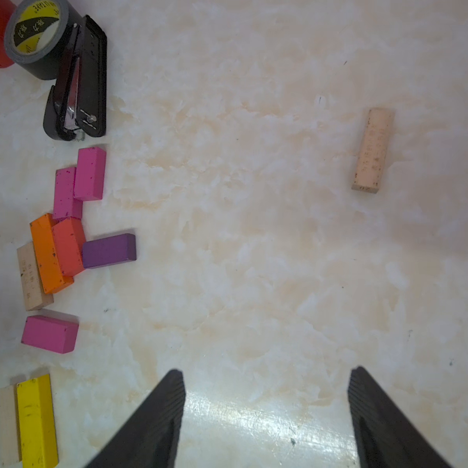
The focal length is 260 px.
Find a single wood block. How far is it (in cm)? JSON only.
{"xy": [373, 149], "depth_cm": 25.8}
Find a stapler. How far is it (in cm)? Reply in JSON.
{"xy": [78, 81], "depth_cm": 32.8}
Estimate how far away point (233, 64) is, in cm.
32.1
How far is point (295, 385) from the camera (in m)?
0.252
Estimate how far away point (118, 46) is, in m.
0.362
